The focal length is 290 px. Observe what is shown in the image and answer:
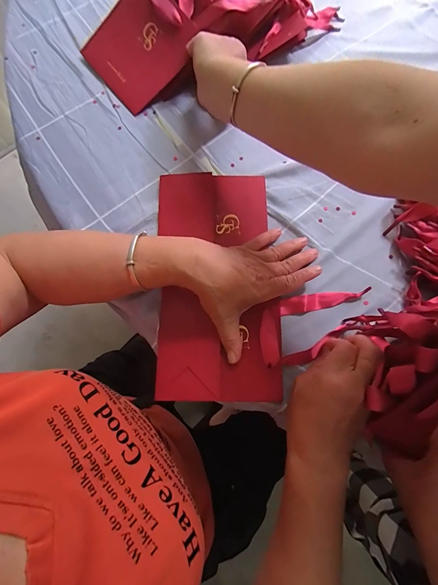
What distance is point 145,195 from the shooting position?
0.38 metres

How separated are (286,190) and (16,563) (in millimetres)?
425

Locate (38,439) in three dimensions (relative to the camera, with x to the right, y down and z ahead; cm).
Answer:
(-13.9, 11.3, 22.1)

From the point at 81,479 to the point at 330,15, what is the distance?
0.74 meters

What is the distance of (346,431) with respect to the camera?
26.1 cm

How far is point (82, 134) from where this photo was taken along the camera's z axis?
39.8cm

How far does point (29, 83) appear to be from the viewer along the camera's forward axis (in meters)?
0.43

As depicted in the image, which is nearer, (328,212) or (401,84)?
(401,84)

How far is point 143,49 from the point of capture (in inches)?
16.43

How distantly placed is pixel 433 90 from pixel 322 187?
207 mm

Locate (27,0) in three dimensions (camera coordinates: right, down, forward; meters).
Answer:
(-0.323, -0.492, 0.485)

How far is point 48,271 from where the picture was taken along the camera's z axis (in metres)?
0.29

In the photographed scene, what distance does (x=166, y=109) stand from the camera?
424mm

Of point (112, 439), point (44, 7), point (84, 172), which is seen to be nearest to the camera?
point (112, 439)

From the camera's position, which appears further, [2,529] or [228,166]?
[228,166]

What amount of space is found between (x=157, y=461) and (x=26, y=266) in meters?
0.24

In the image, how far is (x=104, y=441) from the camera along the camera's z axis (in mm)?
256

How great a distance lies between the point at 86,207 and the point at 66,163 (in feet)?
0.26

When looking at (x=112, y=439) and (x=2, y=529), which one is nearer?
(x=2, y=529)

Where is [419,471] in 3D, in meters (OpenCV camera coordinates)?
(0.179, 0.160, 0.257)

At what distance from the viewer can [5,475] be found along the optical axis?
0.631 feet

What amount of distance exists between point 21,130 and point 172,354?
0.38 metres

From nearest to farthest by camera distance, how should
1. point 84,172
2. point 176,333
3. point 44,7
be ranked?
point 176,333 → point 84,172 → point 44,7
